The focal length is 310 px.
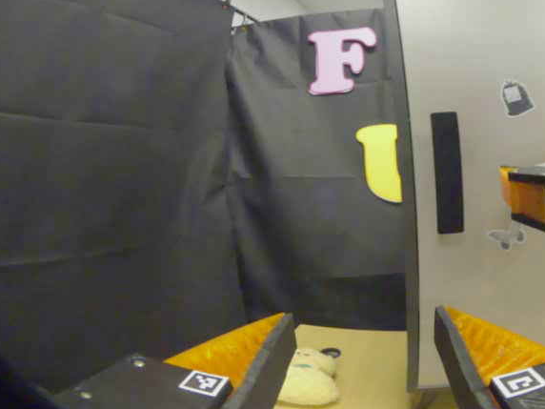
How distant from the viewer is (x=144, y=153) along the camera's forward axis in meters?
1.01

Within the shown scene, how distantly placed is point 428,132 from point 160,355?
1150 mm

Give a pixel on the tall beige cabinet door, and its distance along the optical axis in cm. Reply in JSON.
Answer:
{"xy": [512, 46], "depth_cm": 25.8}

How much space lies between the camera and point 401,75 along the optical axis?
0.34 m

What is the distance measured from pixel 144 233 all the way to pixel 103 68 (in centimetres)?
63.7

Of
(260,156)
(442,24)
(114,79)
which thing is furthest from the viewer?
(260,156)

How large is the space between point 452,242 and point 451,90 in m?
0.23

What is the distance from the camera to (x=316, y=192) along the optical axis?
1179 millimetres

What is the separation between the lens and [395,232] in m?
1.07

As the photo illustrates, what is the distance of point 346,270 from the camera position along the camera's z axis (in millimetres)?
1157

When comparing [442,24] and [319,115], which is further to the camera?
[319,115]

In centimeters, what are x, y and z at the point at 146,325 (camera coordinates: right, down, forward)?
(-46.9, 48.7, 93.7)

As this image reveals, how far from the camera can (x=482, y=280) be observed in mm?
323

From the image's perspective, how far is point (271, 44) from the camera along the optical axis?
1321 millimetres

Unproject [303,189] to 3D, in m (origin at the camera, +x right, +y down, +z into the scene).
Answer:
(0.122, -0.068, 1.199)

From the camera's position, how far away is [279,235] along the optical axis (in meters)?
1.25

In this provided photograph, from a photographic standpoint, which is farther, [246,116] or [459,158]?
[246,116]

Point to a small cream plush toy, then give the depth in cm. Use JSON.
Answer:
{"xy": [310, 378], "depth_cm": 57.3}

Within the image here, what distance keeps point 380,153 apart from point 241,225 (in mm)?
667
